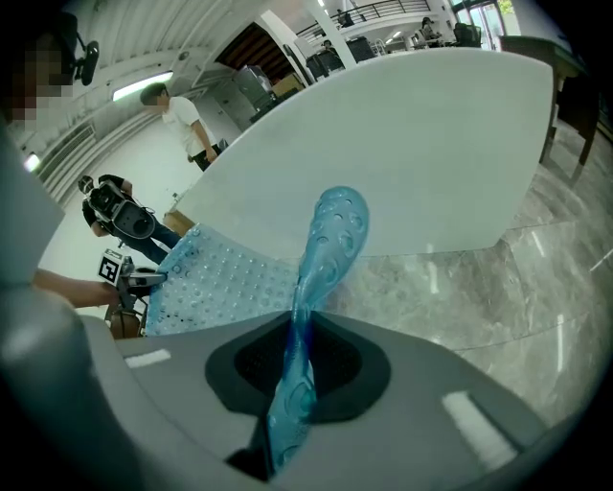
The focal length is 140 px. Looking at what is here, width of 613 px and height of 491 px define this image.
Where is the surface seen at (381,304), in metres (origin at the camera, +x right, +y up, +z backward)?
(0.328, -0.268, -0.538)

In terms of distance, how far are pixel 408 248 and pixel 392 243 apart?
0.082 meters

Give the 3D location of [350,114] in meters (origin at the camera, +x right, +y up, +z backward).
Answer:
(0.097, 0.264, -0.239)

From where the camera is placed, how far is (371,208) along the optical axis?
424 mm

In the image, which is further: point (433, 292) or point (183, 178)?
point (183, 178)

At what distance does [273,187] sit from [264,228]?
0.265 metres

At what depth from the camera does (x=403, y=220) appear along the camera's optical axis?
415 mm

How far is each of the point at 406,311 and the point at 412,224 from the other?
0.337 meters

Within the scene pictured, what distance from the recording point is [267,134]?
31.8cm

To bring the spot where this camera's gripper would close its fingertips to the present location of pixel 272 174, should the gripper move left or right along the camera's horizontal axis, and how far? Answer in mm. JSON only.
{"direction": "left", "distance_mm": 90}

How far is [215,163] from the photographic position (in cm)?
43.0

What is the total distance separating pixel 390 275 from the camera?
0.570 metres

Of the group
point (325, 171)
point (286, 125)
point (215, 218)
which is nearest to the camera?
point (286, 125)

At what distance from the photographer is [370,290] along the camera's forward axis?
0.595m

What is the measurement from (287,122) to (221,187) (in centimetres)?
38.4

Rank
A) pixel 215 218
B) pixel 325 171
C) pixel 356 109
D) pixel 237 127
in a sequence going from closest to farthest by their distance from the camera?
pixel 356 109
pixel 325 171
pixel 215 218
pixel 237 127

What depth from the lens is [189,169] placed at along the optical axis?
3167 millimetres

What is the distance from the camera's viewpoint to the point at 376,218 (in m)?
0.446

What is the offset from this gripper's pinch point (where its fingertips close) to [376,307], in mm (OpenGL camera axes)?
(316, -229, -438)

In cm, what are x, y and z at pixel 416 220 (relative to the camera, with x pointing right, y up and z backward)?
(36.4, 6.7, -39.9)

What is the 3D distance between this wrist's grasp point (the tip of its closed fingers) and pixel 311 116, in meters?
0.363

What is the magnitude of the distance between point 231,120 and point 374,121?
252.59 inches

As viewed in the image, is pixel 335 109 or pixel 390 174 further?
pixel 390 174

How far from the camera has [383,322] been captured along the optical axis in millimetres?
499

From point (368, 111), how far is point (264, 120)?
238mm

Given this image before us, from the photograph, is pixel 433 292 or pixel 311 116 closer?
pixel 311 116

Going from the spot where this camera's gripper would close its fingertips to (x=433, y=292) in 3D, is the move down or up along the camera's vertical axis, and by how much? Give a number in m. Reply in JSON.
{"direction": "down", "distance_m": 0.149}
